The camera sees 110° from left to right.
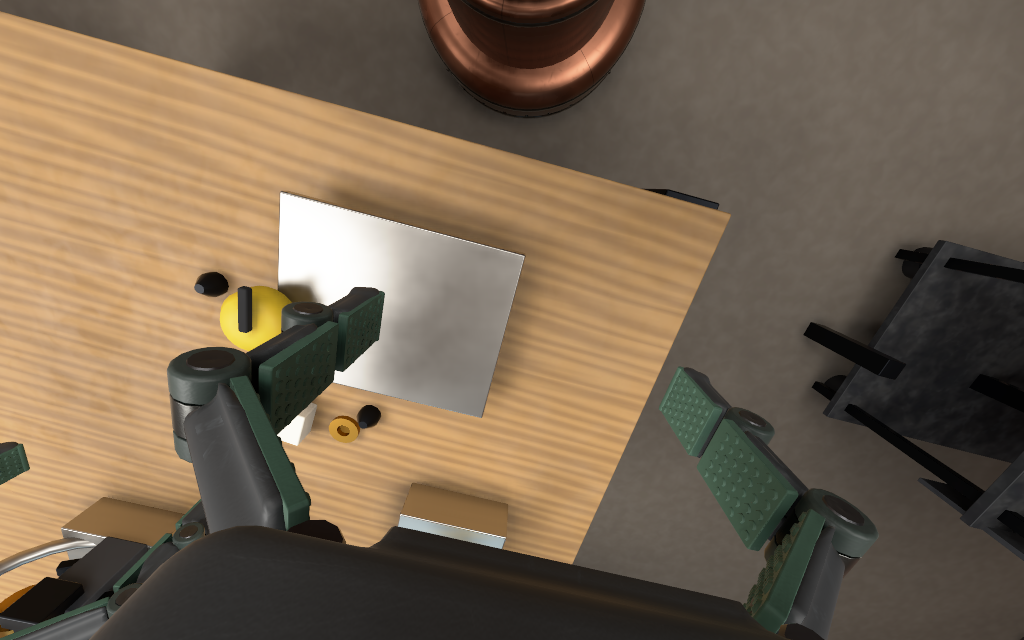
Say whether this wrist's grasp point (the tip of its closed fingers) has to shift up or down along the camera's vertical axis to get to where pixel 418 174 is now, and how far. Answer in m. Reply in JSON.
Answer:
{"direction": "up", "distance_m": 0.152}

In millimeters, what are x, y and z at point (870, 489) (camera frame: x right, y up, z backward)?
(1423, -673, -1430)

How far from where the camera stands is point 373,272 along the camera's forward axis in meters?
0.33

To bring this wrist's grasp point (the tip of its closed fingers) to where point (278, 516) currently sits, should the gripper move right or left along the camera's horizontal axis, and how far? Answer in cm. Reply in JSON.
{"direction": "left", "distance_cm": 4.7}

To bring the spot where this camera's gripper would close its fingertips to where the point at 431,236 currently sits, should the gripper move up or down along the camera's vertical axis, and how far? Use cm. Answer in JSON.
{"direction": "up", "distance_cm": 8.9}

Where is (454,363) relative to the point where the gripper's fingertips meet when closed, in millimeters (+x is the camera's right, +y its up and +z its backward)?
(-65, -28, -191)

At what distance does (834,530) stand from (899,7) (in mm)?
1473

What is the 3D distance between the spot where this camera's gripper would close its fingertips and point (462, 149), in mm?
240

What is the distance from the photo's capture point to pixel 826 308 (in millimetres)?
1182

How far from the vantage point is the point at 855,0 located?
2.968 ft

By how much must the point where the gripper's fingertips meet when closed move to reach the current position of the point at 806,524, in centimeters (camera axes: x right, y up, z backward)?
(6.5, -3.6, 8.0)

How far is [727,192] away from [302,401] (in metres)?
1.26

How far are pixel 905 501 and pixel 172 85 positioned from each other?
93.76 inches

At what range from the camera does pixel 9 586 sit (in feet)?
1.90

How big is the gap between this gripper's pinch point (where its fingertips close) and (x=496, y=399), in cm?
26.5

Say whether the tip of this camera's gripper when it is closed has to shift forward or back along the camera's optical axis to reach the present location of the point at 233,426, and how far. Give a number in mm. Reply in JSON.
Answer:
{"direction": "back", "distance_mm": 95}

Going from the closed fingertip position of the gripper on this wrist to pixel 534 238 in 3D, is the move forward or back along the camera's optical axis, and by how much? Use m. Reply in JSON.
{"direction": "forward", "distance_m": 0.185}

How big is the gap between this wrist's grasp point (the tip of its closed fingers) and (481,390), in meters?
0.21

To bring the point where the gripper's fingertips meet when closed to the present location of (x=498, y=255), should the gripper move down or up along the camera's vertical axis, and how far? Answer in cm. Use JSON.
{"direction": "up", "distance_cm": 7.3}

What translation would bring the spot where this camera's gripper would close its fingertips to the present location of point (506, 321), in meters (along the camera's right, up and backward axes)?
(-0.013, 0.014, -0.173)
